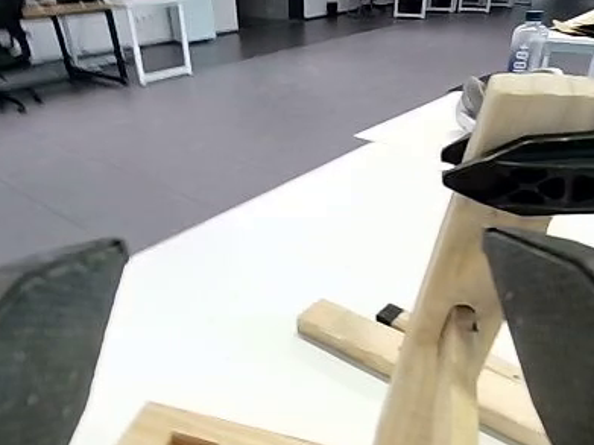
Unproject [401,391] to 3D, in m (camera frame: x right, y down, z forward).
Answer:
(0.048, 0.077, 0.213)

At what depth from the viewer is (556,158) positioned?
16.8 centimetres

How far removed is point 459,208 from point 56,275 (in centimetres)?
14.7

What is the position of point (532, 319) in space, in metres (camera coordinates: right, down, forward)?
(0.040, 0.017, 0.082)

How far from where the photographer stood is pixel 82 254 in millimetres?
79

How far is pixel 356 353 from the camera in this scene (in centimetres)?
35.7

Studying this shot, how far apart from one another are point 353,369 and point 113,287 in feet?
0.98

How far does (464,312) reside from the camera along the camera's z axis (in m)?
0.19

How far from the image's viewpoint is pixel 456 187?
0.18m

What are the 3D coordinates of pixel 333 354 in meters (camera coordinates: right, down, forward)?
(0.029, 0.108, 0.373)

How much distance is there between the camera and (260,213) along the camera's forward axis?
580 millimetres

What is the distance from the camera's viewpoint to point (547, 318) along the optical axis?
78 mm

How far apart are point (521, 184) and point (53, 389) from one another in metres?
0.16

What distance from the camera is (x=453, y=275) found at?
0.613ft

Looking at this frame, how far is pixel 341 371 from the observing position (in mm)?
357

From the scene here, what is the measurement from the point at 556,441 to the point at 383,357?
0.28 metres
